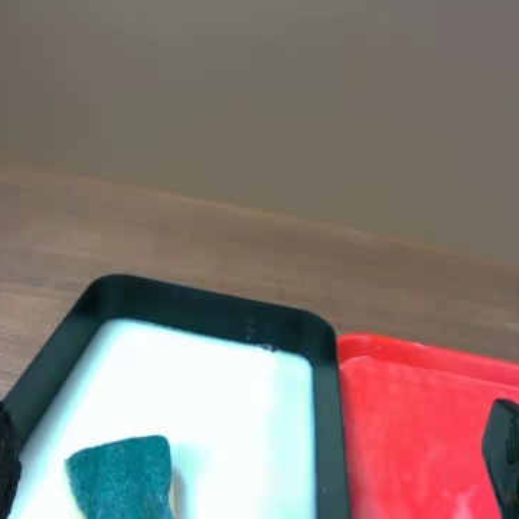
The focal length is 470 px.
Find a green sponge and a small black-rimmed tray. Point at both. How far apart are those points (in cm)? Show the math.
Green sponge: pixel (121, 469), depth ≈ 23.5 cm
Small black-rimmed tray: pixel (198, 366), depth ≈ 34.9 cm
Gap in the image plane ≈ 3.7 cm
Depth gap = 34.9 - 23.5 = 11.4 cm
Straight-line distance = sqrt(gap in the image plane^2 + depth gap^2) = sqrt(3.7^2 + 11.4^2) = 12.0 cm
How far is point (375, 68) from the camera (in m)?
0.530
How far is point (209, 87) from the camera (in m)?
0.556
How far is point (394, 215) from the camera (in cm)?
61.7
